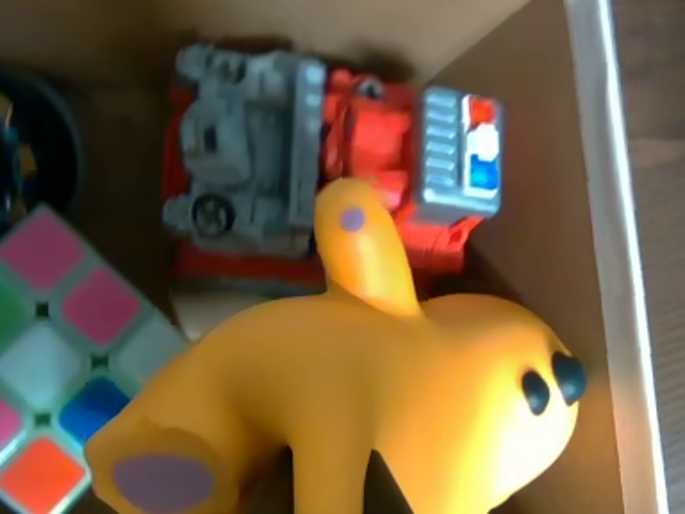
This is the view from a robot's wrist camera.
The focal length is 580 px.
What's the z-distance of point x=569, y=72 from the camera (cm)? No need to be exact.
16 cm

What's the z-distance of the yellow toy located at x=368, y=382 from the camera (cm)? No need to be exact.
9 cm

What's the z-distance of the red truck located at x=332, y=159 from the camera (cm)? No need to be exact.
16 cm

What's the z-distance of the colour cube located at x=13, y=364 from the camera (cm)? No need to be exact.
13 cm

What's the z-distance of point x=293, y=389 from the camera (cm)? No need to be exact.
9 cm

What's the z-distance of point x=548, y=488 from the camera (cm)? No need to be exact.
17 cm

